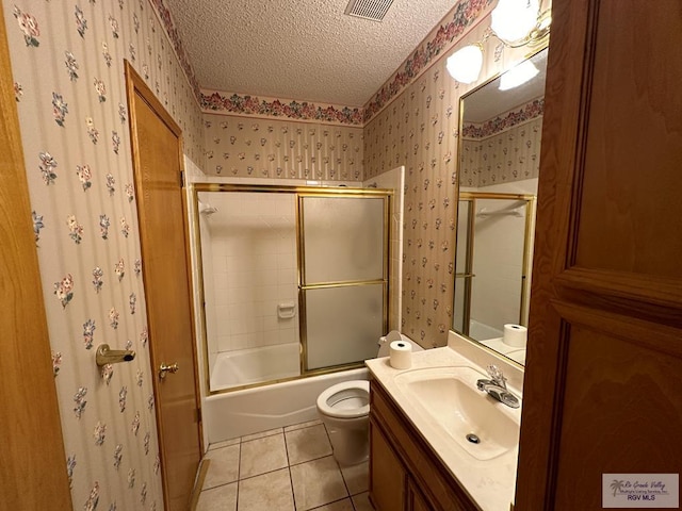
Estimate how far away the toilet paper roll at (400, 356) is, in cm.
129.7
